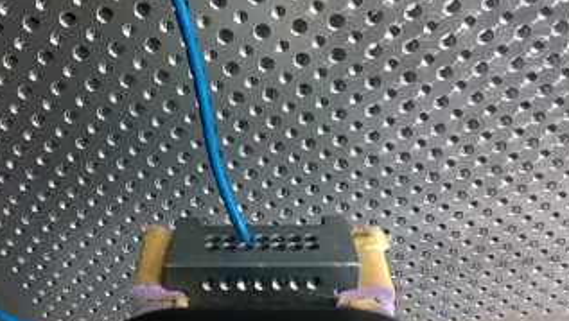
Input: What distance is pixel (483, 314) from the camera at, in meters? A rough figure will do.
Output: Close to 0.47 m.
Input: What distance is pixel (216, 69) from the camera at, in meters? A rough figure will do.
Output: Close to 0.30 m.
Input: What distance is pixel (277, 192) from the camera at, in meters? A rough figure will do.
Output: Close to 0.37 m.
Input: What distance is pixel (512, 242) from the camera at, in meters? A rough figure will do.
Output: Close to 0.41 m.
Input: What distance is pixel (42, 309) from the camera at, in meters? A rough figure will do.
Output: Close to 0.44 m.
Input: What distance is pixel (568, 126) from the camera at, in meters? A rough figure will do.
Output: Close to 0.34 m.
